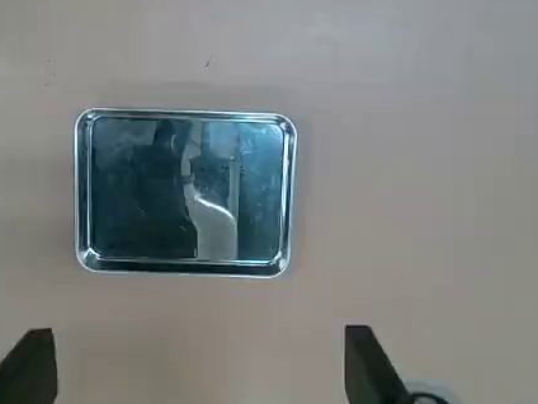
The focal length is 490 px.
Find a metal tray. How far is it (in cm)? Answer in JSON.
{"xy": [183, 192], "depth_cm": 60.9}
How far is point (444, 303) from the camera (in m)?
0.635
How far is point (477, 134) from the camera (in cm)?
60.5
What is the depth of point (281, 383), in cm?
65.0
